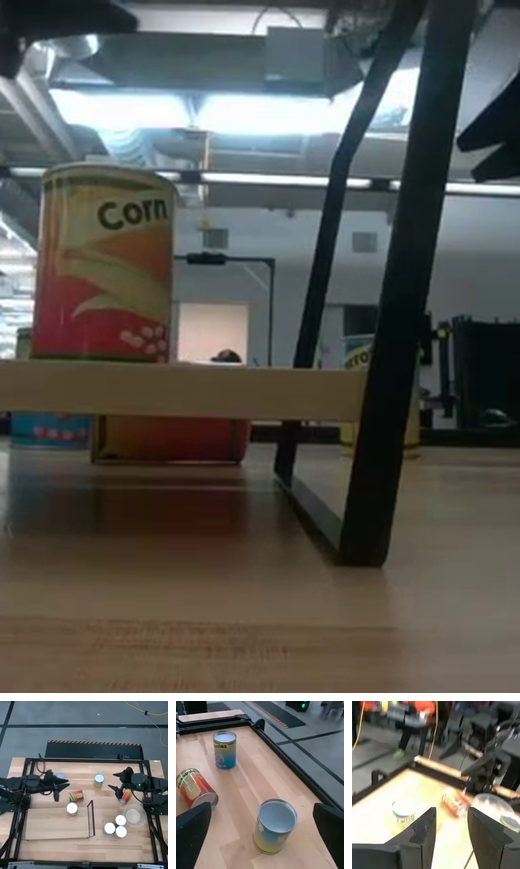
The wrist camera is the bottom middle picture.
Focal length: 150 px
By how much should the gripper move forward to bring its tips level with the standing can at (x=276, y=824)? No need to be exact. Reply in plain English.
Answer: For the fingertips to be even with the standing can at (x=276, y=824), the arm must advance 11 centimeters.
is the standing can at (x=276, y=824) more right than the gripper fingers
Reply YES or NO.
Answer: YES
